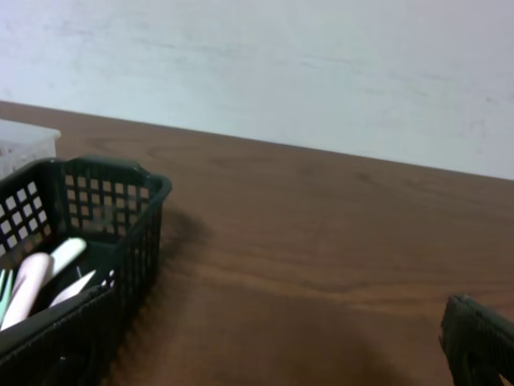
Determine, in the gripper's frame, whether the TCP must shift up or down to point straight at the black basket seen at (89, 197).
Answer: For pointing at the black basket seen at (89, 197), the required vertical shift in the end effector's frame is down.
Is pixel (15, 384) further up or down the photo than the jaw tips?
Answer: Pixel (15, 384) is further down in the photo.
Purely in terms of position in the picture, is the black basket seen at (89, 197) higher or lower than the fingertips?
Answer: In the picture, the black basket seen at (89, 197) appears higher than the fingertips.
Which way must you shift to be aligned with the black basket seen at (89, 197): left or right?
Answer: The lateral correction needed for the black basket is to the left.
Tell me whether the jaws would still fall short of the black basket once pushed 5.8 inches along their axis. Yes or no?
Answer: Yes
